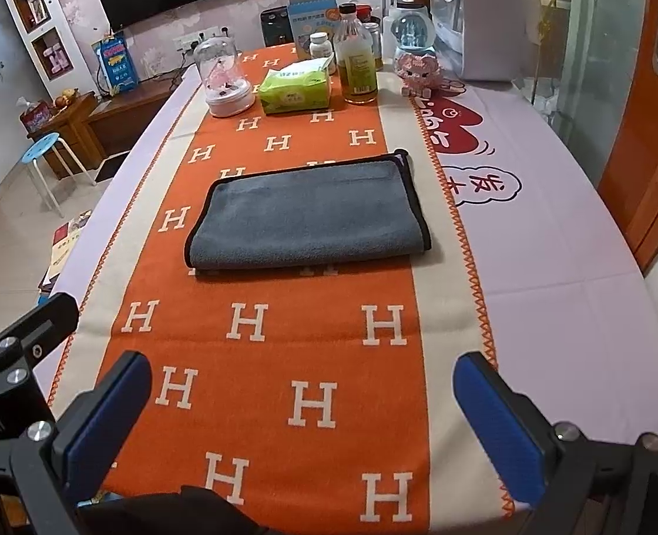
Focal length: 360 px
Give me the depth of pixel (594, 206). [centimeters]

About 43.0 centimeters

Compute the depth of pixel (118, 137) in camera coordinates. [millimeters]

About 2133 millimeters

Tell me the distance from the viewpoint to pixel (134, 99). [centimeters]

About 195.9 centimeters

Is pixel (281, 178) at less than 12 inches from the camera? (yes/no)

No

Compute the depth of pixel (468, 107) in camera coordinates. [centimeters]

About 61.5 centimeters

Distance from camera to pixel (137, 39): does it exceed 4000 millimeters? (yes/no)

No

